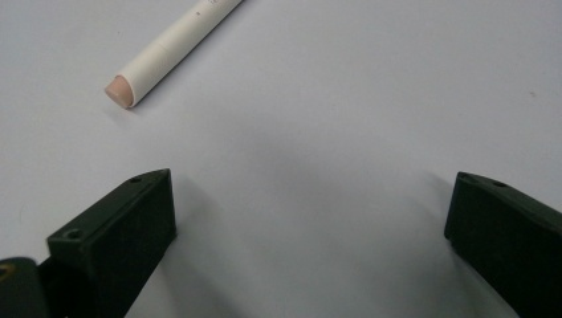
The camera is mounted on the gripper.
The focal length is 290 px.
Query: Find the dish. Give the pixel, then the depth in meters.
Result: I can't spot any dish.
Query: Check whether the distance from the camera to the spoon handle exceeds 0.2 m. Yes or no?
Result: I can't see the spoon handle here.
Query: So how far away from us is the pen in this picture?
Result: Close to 0.124 m.
